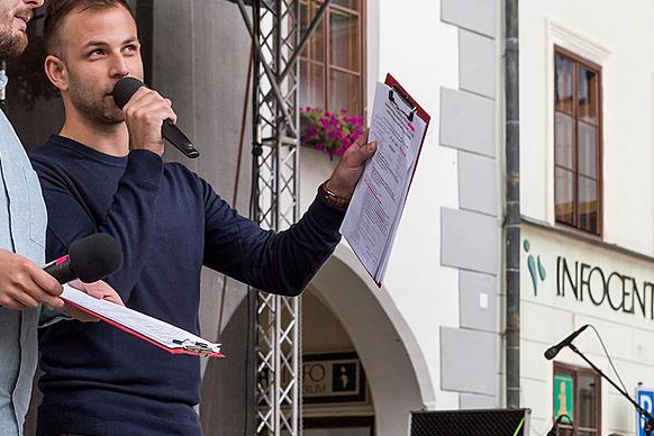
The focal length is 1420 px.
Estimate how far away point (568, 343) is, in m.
7.46
